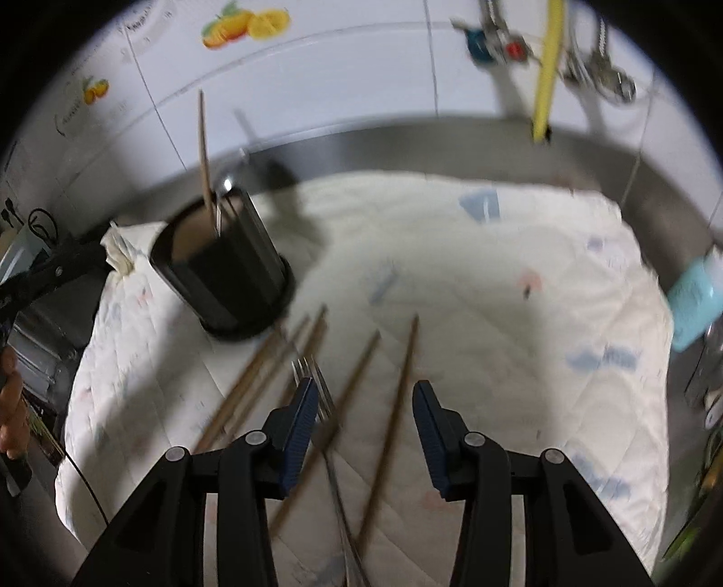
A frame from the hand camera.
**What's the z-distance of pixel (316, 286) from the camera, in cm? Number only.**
27.0

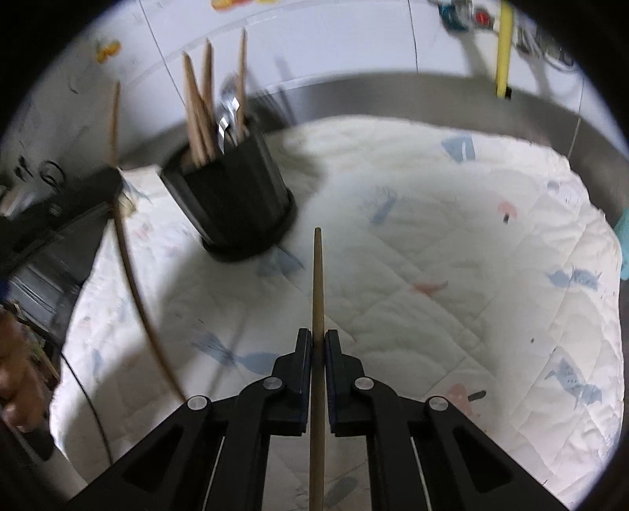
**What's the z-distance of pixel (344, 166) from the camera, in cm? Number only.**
27.8

